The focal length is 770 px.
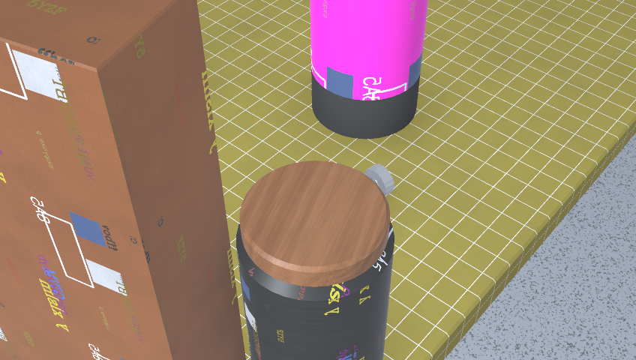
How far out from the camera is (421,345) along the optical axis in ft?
1.59

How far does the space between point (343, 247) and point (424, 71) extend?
34.5 centimetres

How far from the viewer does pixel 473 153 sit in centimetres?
60.6

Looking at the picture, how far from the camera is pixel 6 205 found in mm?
325

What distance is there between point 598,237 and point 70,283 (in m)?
1.40

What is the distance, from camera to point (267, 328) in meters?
0.41

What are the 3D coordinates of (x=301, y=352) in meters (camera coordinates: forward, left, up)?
(0.406, 0.008, -0.091)

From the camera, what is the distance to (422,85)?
66.6cm

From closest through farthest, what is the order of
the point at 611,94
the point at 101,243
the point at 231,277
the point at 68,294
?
the point at 101,243
the point at 68,294
the point at 231,277
the point at 611,94

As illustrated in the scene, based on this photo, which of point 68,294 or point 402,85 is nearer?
point 68,294

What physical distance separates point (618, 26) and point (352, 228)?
469mm

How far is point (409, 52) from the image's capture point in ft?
1.88

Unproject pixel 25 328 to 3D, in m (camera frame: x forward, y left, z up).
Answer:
(0.413, 0.157, -0.080)

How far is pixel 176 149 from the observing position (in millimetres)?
296

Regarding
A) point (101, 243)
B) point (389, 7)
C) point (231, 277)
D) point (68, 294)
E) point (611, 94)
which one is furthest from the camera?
point (611, 94)

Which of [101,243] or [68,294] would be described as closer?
[101,243]

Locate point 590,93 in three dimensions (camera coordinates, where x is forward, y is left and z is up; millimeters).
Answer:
(657, -232, 74)

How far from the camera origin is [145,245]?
0.30 metres

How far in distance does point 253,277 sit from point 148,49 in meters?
0.16

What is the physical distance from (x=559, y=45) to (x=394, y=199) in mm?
253

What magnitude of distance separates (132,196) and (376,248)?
0.14 metres

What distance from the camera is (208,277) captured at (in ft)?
1.18
